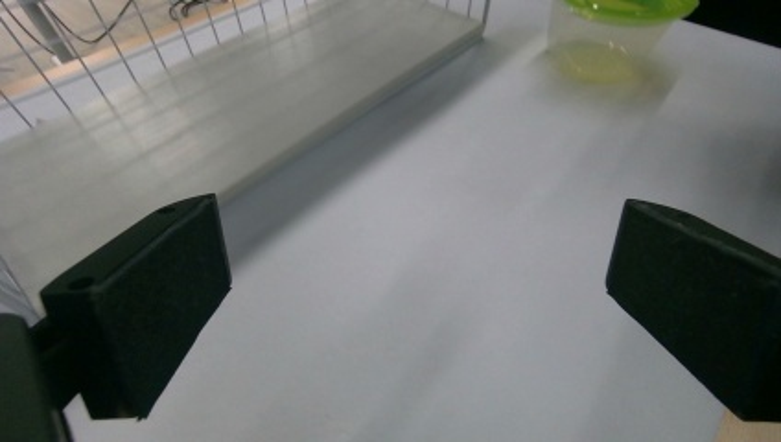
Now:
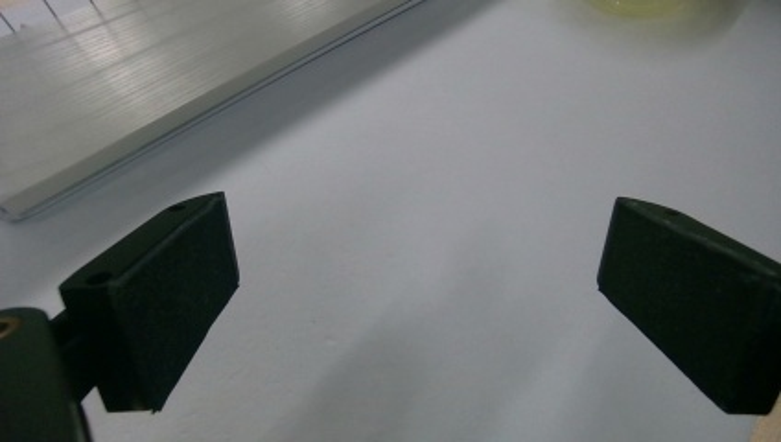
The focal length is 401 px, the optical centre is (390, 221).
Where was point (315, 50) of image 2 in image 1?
[314, 143]
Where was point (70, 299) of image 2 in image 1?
on the gripper
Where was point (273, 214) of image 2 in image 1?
[285, 312]
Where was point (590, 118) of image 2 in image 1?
[559, 209]
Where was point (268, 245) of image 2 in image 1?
[282, 344]
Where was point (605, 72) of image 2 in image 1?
[570, 162]
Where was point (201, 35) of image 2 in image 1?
[209, 130]
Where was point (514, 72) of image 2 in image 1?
[492, 163]
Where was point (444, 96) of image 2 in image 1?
[432, 188]
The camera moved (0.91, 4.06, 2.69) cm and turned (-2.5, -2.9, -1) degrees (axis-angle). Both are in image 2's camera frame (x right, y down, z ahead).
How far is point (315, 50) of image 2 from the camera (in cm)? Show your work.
In image 1: (314, 143)
Lens distortion: small
Without the rotation = (314, 143) rotated by (2.5, 2.9, 1) degrees = (336, 124)
Shift in y = 124 - 50 = 74 px
Pixels from centre = 124 - 221 = -97 px
Depth = (focal length · move down - pixels from centre · move ahead) / shift = (401 · 4.06 - (-97) · 2.69) / 74 = (1628.06 - (-260.93)) / 74 = 1888.99 / 74 = 25.5 cm
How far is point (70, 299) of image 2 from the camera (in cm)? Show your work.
In image 1: it moves with the camera, so can't triangulate
Depth ≈ 6.2 cm
